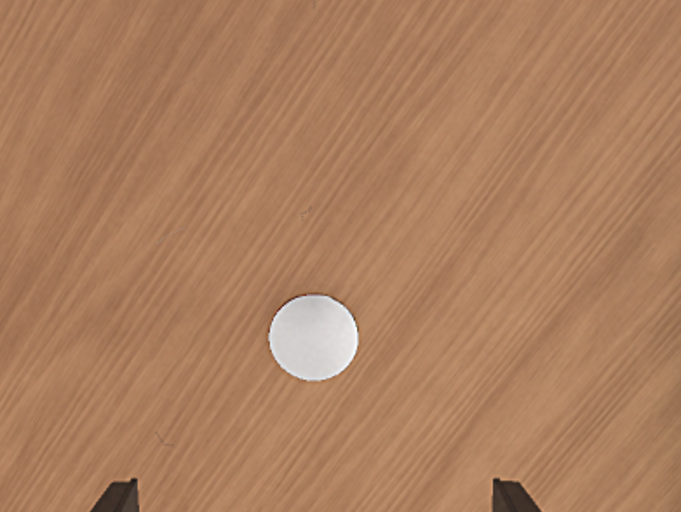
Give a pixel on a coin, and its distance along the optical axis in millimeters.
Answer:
(314, 336), 208 millimeters

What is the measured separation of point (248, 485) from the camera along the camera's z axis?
0.218 metres

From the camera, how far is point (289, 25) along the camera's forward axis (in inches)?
7.77

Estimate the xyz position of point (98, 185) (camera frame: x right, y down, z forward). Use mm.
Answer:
(-59, -17, 204)

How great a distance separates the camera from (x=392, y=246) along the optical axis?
0.206m

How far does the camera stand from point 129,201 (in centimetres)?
20.5

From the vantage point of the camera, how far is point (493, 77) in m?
0.199

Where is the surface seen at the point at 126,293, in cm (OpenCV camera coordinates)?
(-5.4, 0.9, 20.9)

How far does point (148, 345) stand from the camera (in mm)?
211

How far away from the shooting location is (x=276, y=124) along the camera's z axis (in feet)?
0.660

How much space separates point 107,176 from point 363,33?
0.070 m

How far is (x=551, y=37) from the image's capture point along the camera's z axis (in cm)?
19.7
